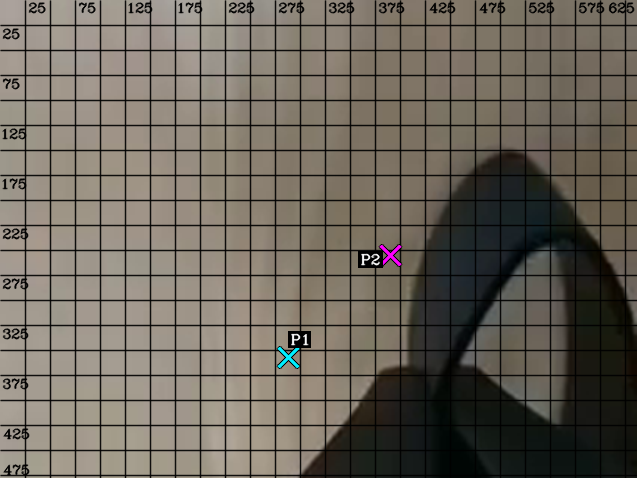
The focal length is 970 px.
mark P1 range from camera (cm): 12.9
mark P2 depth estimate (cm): 12.3
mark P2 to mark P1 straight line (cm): 2.0
